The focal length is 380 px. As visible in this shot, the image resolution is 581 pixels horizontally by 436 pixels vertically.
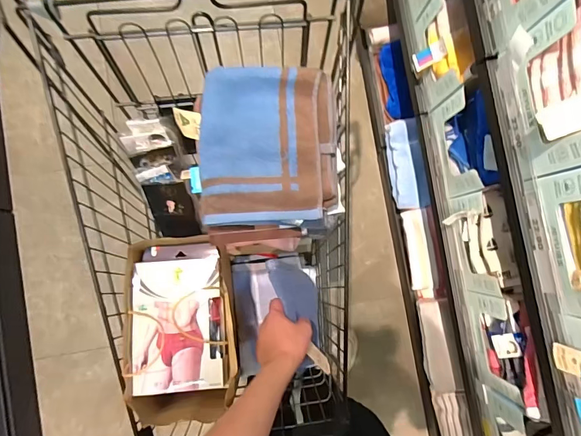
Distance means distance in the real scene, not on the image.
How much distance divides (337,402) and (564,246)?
0.403m

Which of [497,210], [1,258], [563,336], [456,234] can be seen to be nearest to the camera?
[563,336]

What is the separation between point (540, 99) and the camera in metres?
0.527

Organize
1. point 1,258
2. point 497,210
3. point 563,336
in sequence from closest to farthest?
point 563,336, point 497,210, point 1,258

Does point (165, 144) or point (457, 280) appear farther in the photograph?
point (457, 280)

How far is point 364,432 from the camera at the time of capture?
2.066ft

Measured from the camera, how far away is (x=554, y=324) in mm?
572

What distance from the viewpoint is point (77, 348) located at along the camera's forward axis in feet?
4.161

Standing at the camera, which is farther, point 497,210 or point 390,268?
point 390,268

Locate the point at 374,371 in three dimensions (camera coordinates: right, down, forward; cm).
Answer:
(27.8, 50.6, 126.4)

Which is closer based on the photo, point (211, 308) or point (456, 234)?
point (211, 308)

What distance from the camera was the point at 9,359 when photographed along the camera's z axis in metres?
1.126

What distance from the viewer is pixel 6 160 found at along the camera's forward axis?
1236 mm

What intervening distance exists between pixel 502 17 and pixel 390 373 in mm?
1076

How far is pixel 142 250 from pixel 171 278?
0.076 m

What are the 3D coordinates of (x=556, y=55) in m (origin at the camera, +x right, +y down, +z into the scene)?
(0.348, -0.213, 0.500)

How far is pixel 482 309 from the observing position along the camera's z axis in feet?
2.571

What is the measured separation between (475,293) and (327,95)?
0.537 metres

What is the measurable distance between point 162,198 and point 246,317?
29.1cm

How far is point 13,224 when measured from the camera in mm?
1225

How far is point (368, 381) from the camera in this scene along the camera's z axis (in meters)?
1.251

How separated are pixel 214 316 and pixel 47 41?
0.459 m

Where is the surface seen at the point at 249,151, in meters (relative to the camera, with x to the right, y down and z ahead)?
(-0.053, -0.086, 0.495)
